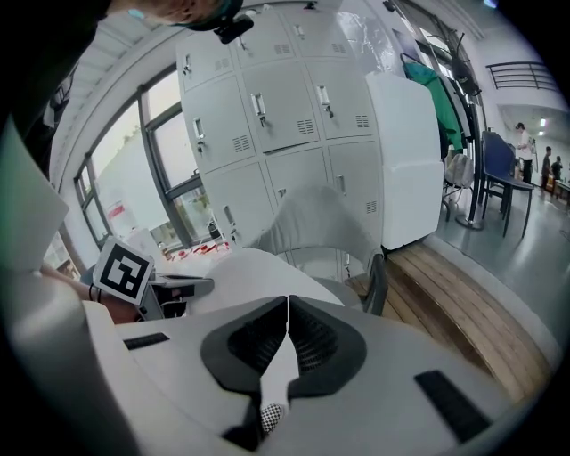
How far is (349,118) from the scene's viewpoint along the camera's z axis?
0.500 metres

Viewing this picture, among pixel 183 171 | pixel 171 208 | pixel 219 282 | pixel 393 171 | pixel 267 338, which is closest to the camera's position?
pixel 267 338

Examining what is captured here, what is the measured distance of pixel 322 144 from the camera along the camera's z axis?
54.8cm

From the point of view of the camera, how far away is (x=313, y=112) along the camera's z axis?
1.594ft

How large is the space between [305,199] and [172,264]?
134.3 centimetres

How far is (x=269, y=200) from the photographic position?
0.638 metres

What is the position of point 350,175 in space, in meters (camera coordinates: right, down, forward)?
(0.310, -0.267, 0.612)

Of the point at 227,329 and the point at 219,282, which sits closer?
the point at 227,329

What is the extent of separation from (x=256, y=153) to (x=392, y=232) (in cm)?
84.9

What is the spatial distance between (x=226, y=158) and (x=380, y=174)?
0.779m

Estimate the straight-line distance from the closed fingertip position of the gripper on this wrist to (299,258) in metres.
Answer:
0.693

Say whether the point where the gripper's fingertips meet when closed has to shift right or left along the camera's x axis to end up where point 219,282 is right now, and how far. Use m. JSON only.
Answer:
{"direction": "left", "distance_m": 0.129}

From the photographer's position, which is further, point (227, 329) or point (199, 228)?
point (199, 228)

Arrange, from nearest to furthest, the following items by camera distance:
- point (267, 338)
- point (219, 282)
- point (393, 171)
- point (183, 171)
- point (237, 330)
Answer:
point (237, 330) → point (267, 338) → point (219, 282) → point (393, 171) → point (183, 171)

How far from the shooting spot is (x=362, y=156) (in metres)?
0.574

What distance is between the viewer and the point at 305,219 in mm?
565

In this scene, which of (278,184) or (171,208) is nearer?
(278,184)

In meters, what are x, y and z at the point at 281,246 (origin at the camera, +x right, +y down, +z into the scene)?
(-0.028, 0.078, 0.619)

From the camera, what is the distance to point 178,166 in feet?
3.723

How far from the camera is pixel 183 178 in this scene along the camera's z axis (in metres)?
1.191

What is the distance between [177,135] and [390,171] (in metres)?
1.848

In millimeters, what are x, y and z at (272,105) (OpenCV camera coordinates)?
(-65, -539, 463)

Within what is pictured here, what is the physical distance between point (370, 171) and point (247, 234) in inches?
28.83

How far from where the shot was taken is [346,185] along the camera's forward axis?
0.631 meters

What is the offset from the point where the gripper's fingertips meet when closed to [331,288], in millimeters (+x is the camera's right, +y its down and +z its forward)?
(174, 171, 374)

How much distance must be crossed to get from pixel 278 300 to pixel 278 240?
0.515 meters

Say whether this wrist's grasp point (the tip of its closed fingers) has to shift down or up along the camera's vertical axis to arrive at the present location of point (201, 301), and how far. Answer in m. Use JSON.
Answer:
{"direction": "down", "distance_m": 0.079}
